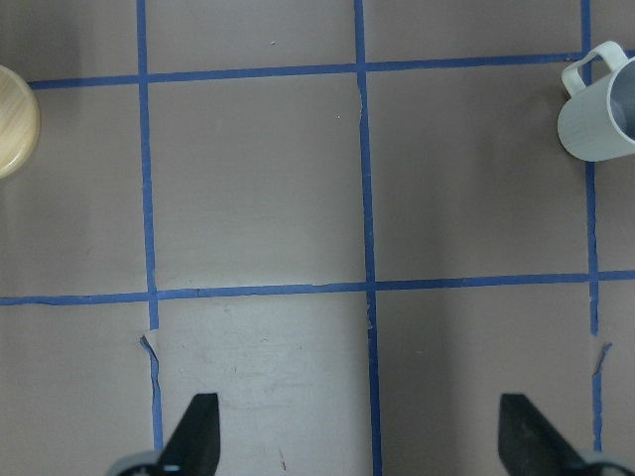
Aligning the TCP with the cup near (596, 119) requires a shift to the right.
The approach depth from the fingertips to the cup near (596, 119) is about two hundred seventy-eight millimetres.
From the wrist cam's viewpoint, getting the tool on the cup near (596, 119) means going up.
